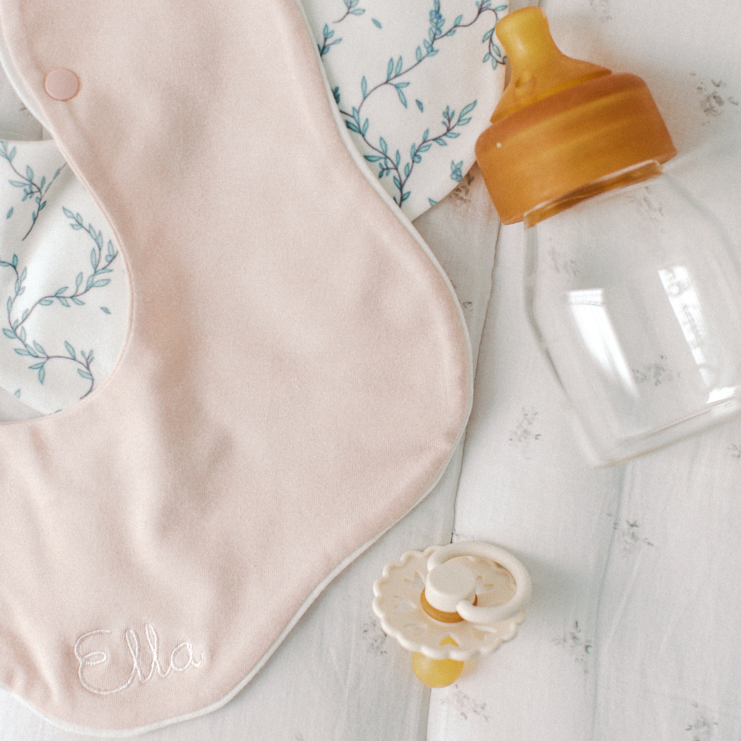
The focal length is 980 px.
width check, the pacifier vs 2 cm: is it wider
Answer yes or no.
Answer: yes
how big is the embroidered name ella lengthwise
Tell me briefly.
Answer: My estimate is 3.7 cm.
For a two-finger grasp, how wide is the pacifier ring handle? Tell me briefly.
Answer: About 2.9 cm.
